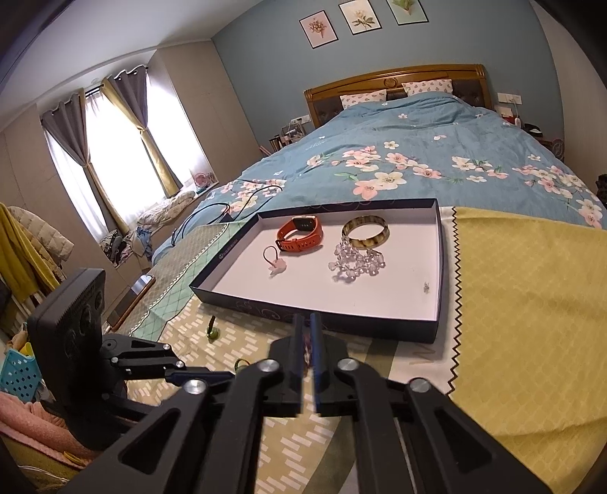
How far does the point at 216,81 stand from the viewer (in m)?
2.077

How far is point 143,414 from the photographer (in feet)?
0.345

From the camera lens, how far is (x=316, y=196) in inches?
23.09

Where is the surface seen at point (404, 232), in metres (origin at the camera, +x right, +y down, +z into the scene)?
(0.127, -0.038, 0.275)

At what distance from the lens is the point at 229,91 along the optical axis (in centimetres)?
225.6

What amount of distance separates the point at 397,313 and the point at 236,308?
0.583 ft

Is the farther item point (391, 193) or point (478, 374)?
point (391, 193)

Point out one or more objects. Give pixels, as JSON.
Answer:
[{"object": "cable", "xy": [227, 217]}]

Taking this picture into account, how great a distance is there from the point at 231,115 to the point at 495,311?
122.23 inches

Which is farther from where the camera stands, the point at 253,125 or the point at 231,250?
the point at 253,125

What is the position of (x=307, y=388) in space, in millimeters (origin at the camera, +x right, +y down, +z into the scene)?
(2, 101, 168)

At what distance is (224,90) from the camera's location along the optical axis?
219.6 cm

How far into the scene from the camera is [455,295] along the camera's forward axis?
18.2 centimetres

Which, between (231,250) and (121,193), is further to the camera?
(121,193)

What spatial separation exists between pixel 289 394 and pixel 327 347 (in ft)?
0.093

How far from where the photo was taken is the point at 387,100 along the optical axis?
5.233ft

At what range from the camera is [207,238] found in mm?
491

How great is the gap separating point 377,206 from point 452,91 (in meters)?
1.907
